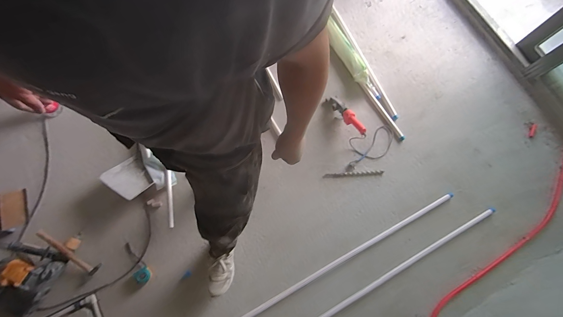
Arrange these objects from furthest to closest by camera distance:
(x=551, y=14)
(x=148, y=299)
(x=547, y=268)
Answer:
(x=551, y=14) → (x=547, y=268) → (x=148, y=299)

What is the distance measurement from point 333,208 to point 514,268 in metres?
0.974

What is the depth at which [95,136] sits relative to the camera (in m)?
1.451

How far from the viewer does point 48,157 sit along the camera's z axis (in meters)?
1.417

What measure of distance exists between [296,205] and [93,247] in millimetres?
1002

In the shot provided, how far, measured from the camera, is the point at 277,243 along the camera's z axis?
136.1cm

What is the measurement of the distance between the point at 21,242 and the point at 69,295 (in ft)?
1.010

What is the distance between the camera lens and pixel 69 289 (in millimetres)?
1226

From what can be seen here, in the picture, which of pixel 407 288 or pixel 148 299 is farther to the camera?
pixel 407 288

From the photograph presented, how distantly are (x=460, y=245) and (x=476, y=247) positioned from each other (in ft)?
0.253

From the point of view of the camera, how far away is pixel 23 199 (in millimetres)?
1310

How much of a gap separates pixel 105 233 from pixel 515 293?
2.007m

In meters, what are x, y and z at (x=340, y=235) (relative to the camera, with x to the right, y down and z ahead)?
(0.308, 0.399, 1.393)

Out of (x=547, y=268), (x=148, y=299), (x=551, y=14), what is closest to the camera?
(x=148, y=299)

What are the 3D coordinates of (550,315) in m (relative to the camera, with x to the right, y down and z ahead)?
(1.218, 0.708, 1.217)

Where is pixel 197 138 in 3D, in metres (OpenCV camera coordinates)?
(-0.123, -0.030, 0.393)

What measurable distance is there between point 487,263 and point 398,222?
492mm

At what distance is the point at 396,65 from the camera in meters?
1.746

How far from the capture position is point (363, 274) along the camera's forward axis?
4.343ft

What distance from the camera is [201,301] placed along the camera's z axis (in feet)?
4.118

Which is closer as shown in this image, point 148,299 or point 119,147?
point 148,299

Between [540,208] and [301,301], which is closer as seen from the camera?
[301,301]

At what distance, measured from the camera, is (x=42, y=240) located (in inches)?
47.75
